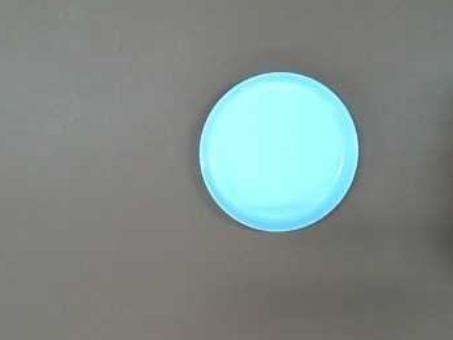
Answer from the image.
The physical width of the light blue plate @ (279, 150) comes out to 0.186 m.
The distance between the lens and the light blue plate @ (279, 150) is 0.611 m.
